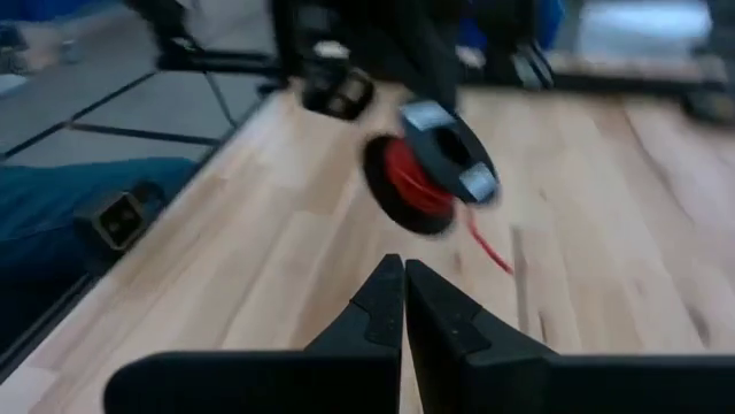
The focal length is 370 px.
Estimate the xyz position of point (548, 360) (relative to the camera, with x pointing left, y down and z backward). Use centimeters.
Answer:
(-1.8, 1.5, -3.7)

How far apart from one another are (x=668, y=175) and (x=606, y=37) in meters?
1.311

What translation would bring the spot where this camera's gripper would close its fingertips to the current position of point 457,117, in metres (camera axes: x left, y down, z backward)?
(-0.036, -0.067, -0.087)

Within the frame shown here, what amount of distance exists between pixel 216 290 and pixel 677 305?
1.246 ft

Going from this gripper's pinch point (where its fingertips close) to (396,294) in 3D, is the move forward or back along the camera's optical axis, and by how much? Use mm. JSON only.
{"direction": "back", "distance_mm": 31}

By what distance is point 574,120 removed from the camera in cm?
52.5

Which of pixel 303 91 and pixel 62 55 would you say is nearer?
pixel 303 91

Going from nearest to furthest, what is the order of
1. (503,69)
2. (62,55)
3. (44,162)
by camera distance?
(503,69) < (44,162) < (62,55)

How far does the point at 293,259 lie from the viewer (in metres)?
0.344

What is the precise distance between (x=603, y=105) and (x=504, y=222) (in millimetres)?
334

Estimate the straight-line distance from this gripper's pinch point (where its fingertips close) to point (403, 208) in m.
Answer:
0.068

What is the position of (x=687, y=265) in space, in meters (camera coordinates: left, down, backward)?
(-0.282, 0.049, -0.327)

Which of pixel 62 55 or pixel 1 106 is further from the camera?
pixel 62 55

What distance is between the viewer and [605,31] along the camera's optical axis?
1.417 m

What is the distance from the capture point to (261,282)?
12.78 inches

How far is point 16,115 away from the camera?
7.436 ft

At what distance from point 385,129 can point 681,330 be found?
0.382 m

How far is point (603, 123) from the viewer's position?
1.698 ft

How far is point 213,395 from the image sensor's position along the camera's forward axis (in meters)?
0.035

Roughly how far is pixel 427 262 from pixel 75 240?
63.1 cm

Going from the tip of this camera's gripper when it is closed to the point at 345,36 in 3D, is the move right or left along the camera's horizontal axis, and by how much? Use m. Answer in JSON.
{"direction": "left", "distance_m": 0.025}

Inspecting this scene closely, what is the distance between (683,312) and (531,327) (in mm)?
125

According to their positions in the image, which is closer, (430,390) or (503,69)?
(430,390)

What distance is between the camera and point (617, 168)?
0.438 meters

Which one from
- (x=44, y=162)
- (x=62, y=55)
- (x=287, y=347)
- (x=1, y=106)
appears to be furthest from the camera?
(x=62, y=55)

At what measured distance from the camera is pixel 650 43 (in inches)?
53.86

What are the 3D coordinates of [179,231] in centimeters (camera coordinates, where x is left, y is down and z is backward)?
(19.2, 2.3, -37.4)
